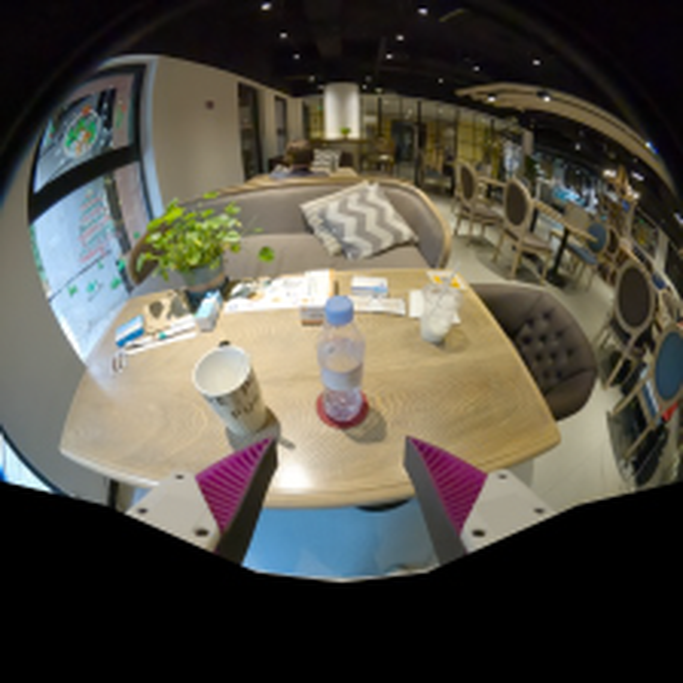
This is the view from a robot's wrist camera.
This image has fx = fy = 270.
(1) camera to the patterned cushion at pixel column 355, row 218 distance pls
Use metres. Leave out the unit.
Solution: 1.29
(2) Depth reading at point column 437, row 364 in metres? Leave out the unit.
Solution: 0.52
(3) How much deeper does the dark chair at pixel column 550, row 330 sit in the image than the potted green plant at pixel column 190, row 239 in metres? Leave out the unit.
Solution: 0.22
(4) Say how much deeper point column 525, row 251 sits than point column 178, row 196. Use metres. Leave out the unit.
Solution: 1.00
(5) In this picture, how far from the camera is the round wooden table at pixel column 458, row 391 in metres? Leave out the unit.
Solution: 0.47
(6) For this image, determine the depth of point column 529, row 163. Use metres. Leave out the unit.
Solution: 3.93
(7) Camera distance of point column 327, row 184 in metres? Leave out the unit.
Solution: 1.39
